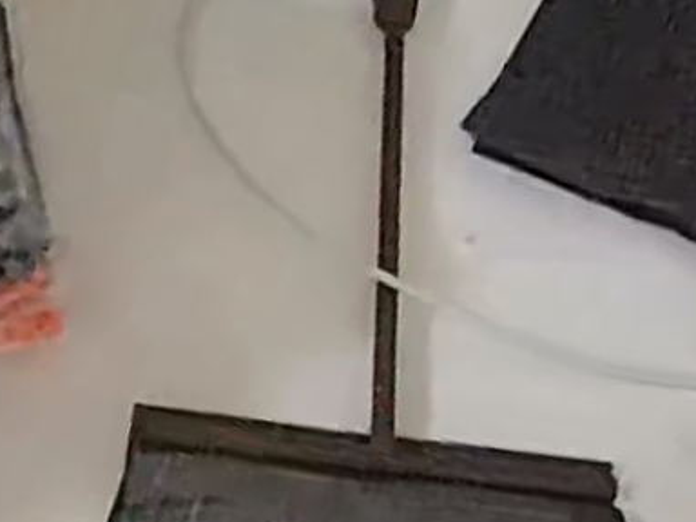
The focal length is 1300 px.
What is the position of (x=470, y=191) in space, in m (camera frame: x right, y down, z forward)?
(0.055, -0.031, 0.600)

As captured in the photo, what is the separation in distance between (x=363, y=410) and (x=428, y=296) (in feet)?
0.24

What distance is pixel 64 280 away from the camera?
1.725 feet

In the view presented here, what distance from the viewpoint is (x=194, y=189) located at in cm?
56.9

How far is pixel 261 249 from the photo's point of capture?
21.78 inches

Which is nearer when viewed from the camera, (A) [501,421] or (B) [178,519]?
(B) [178,519]

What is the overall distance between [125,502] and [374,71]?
0.25 m

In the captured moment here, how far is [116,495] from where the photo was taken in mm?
489

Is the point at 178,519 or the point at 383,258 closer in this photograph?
the point at 178,519

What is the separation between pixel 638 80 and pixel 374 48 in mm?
127

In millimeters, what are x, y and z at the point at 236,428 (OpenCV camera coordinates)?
(-44, 66, 510)

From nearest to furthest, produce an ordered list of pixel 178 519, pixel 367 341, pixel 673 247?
pixel 178 519
pixel 367 341
pixel 673 247

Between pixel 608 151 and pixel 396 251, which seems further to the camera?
pixel 608 151

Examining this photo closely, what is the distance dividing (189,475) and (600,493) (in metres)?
0.16

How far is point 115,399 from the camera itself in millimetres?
510

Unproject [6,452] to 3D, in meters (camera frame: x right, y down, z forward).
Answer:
(-0.134, 0.075, 0.499)

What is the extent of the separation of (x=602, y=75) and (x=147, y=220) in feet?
0.78

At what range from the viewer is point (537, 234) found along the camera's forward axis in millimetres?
595

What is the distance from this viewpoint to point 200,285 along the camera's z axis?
0.54 metres

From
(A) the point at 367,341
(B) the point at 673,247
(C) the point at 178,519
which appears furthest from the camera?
(B) the point at 673,247

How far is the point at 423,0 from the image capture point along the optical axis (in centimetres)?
65.5

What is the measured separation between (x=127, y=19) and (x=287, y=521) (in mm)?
267

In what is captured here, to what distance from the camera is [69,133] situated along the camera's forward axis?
0.57 meters
